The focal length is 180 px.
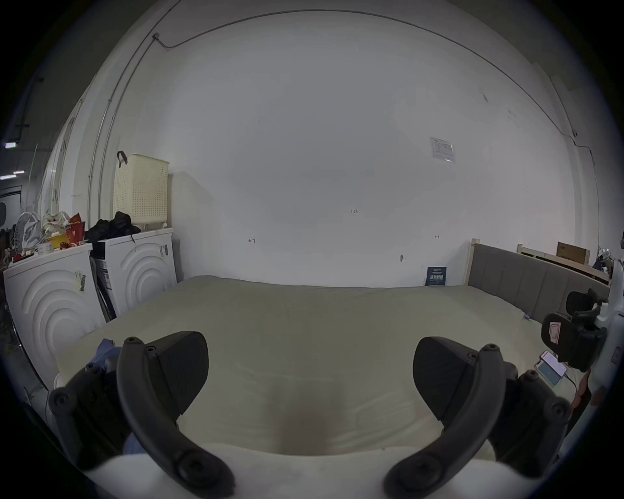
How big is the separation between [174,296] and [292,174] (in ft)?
3.229

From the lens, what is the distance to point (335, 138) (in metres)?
1.007

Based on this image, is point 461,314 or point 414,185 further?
point 414,185

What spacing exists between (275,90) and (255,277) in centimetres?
131.3

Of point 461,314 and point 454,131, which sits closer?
point 461,314

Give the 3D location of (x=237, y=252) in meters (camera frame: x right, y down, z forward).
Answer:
(-0.502, 0.014, 1.159)

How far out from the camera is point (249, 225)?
112.6 centimetres

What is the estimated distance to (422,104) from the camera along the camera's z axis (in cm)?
91.1

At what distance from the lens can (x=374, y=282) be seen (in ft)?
3.765

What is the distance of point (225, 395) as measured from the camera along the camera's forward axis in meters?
0.319

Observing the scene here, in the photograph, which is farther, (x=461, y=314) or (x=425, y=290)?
(x=425, y=290)

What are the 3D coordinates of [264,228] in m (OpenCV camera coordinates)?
(-0.300, -0.137, 1.125)

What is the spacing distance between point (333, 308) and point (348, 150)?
915 millimetres

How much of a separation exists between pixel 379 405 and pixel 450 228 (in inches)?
48.27

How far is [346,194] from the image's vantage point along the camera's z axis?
106.7cm

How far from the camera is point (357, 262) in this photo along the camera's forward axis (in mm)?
1131

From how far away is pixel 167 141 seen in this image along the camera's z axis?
3.366 feet

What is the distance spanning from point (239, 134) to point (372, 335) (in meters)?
1.367

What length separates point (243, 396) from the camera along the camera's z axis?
32.6cm

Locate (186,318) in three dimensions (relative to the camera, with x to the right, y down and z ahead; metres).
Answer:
(-0.532, 0.285, 0.623)

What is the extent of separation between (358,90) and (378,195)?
2.531 ft
